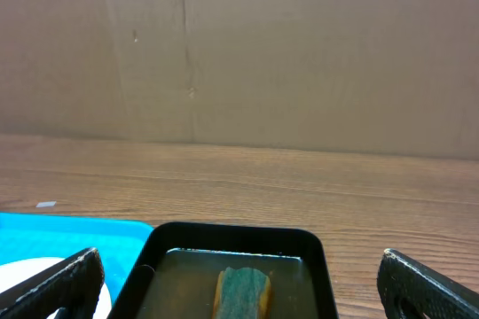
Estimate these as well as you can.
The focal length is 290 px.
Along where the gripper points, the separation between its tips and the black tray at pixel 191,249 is 7.6 inches.
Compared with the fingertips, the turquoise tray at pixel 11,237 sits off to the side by 11.3 inches to the left.
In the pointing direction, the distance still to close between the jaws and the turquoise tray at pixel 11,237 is 8.3 inches.
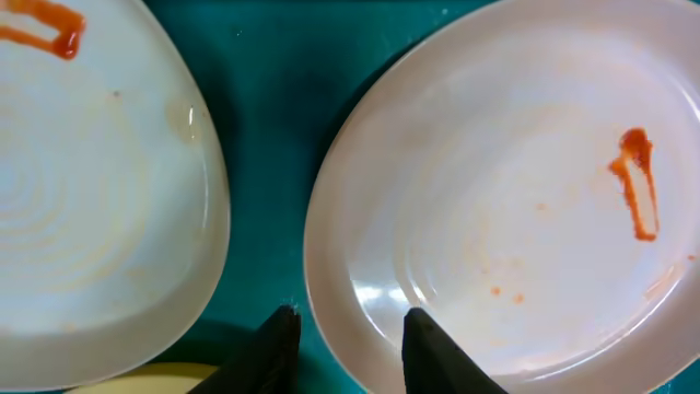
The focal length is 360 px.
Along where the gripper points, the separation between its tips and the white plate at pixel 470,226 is 2.3 inches.
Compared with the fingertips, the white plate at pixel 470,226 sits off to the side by 2.0 inches to the right.
